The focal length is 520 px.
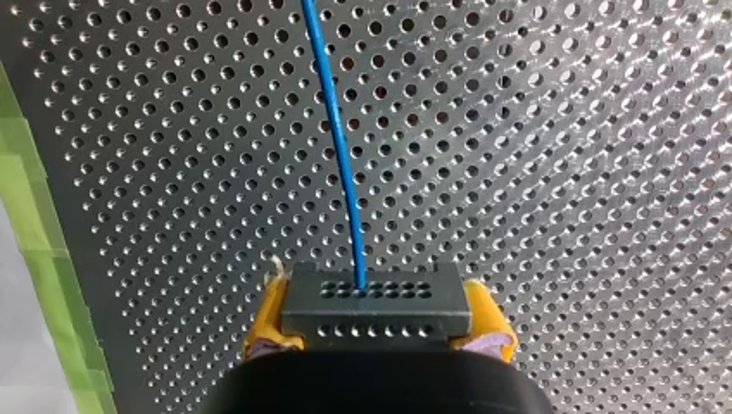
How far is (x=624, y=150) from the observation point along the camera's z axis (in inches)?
13.96

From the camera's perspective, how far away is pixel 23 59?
351 millimetres

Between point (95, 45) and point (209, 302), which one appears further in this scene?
point (209, 302)

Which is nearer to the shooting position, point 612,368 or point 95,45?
point 95,45

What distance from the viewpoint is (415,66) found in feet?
1.106

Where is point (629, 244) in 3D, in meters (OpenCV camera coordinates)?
(0.193, 0.017, 0.386)

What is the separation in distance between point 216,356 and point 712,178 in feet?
1.358

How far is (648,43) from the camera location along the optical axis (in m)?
0.323

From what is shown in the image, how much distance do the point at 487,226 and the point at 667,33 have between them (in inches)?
6.55

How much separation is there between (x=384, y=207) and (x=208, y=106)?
14.4 cm

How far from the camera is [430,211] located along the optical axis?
388mm

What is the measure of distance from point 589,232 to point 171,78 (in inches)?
12.42

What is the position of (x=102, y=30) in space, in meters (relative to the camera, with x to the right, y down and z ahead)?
(-0.172, -0.124, 0.339)

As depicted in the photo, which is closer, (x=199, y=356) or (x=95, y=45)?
(x=95, y=45)

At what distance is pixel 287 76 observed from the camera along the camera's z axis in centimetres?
34.5

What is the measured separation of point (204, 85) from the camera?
351 millimetres

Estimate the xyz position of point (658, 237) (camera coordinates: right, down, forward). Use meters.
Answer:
(0.212, 0.011, 0.382)

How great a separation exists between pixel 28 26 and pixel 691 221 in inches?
18.66

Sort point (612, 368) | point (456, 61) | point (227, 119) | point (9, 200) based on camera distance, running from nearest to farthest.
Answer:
point (456, 61), point (227, 119), point (9, 200), point (612, 368)

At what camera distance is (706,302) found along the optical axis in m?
0.408

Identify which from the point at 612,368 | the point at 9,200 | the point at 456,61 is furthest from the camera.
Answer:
the point at 612,368

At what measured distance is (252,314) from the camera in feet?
1.443

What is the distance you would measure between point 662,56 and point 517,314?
0.213m
